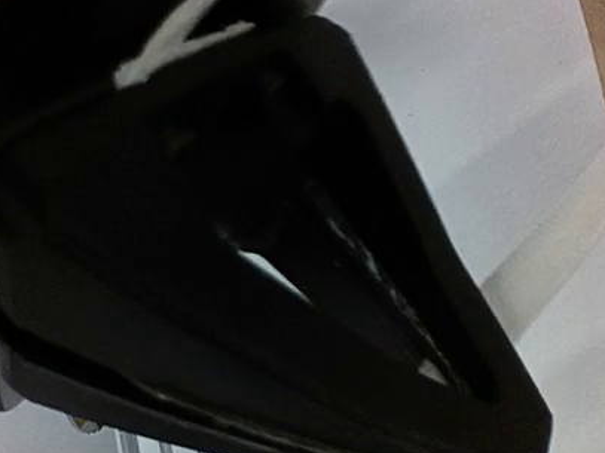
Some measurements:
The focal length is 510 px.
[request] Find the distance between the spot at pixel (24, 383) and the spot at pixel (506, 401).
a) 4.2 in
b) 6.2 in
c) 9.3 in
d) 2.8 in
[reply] d
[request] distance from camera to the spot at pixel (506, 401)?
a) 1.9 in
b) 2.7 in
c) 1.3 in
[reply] b
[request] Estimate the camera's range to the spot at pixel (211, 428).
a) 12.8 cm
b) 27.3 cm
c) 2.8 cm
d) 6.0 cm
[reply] d
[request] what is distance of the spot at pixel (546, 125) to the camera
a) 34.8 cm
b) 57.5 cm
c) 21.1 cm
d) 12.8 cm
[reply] c
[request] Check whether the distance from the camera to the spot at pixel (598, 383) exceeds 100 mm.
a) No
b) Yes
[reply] b
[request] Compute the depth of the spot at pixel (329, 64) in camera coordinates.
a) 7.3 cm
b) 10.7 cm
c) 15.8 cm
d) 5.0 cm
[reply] a
